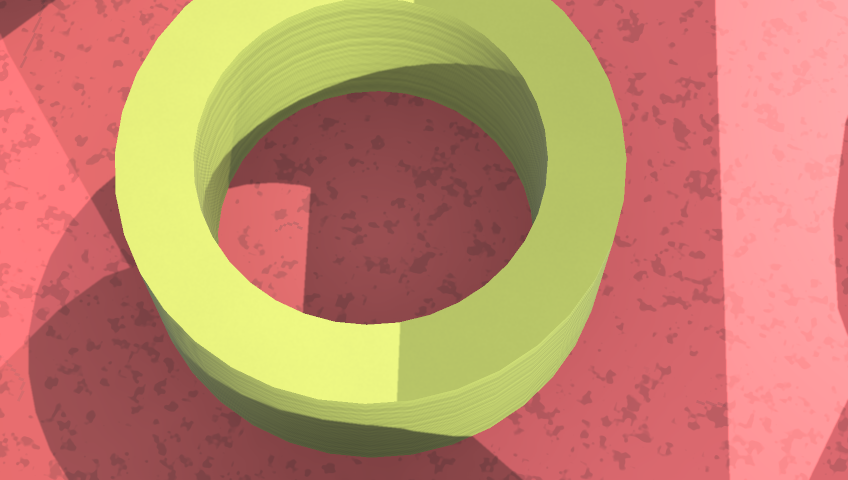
### What's the depth to the point at [324, 394]?
~34.6 cm

### How far into the scene is the point at [779, 109], counting from the camera?
~42.1 cm

### How far away does the point at [259, 330] sit from the point where this was shot?
~35.1 cm

### What's the depth of the point at [636, 334] in this frame?
~40.1 cm

### What's the camera depth reading for the point at [544, 71]?
~37.1 cm

### Guess how far the point at [601, 73] is from the lens.
~37.1 cm

### Depth of the point at [8, 403] from the viewer?
~39.4 cm

